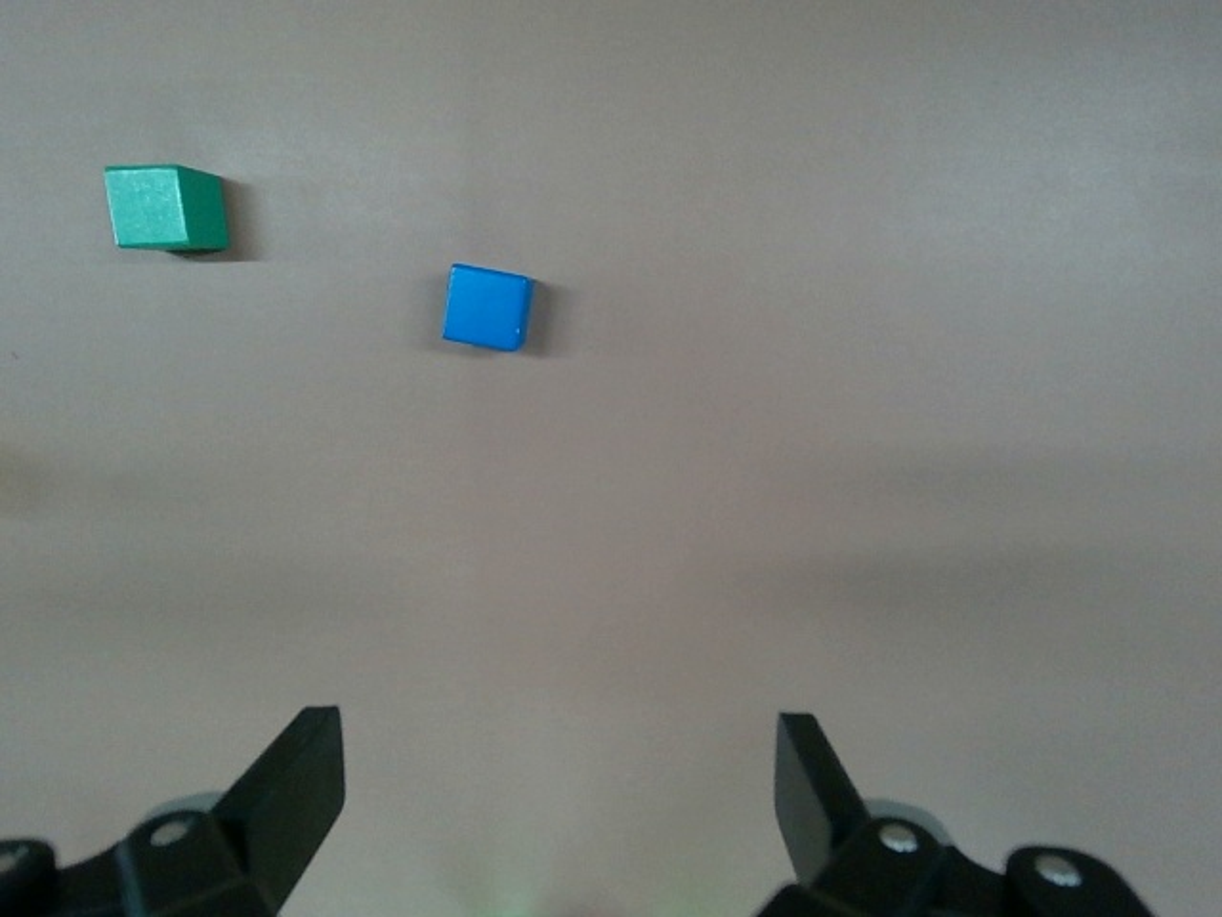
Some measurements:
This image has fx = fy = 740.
> Planning a pinch grasp on the blue block near [489, 300]: how wide is it (centimetres)? A rough figure will do.
5
> how far is it the green block near [167, 209] to the blue block near [489, 300]
I need it in centimetres. A rough figure will do.
21
> How far from the camera would you say the green block near [167, 209] is (centimetres)? A rough figure will do.
46
> Estimate depth: the blue block near [489, 300]. I need it in centimetres. A rough figure will do.
47
